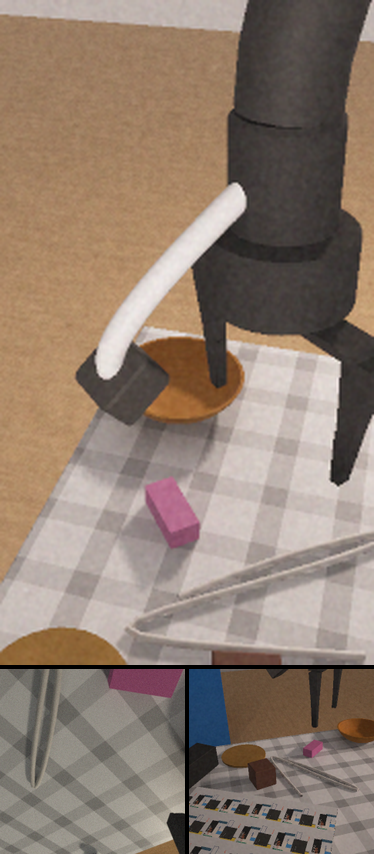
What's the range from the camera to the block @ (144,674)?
about 0.151 m
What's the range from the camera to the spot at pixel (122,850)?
about 0.321 m
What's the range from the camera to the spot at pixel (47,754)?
about 0.205 m
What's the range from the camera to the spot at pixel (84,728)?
about 0.195 m
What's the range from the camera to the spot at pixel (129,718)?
about 0.191 m
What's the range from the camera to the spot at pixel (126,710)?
about 0.186 m
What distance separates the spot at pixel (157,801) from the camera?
about 0.257 m
